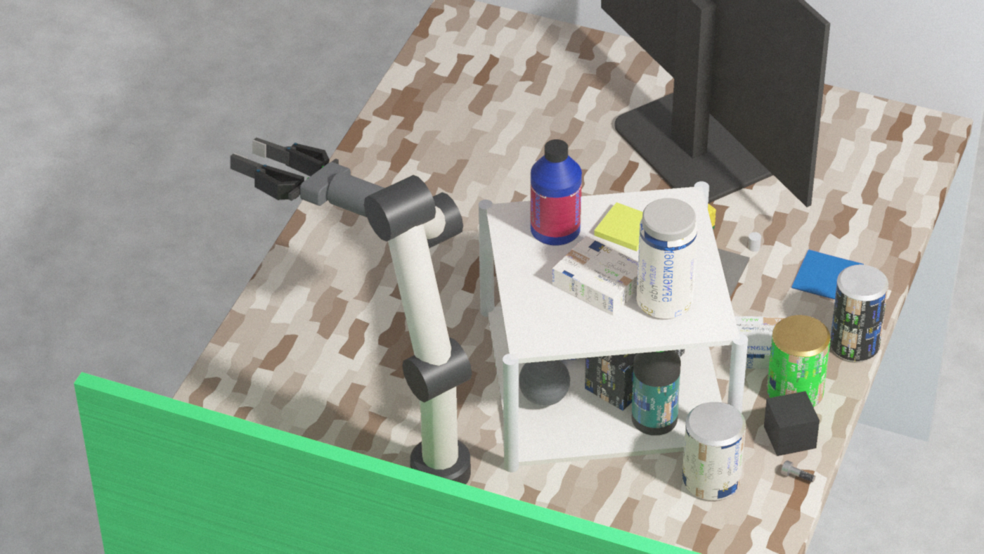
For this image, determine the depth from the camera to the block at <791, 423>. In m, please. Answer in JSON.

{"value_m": 3.23}

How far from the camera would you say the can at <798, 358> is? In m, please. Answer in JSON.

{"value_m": 3.24}

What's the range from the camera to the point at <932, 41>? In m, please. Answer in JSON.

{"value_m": 3.66}

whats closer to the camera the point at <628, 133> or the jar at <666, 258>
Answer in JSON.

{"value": "jar at <666, 258>"}

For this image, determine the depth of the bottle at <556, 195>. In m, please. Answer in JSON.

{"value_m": 3.19}

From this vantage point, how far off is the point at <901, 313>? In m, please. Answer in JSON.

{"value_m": 4.04}

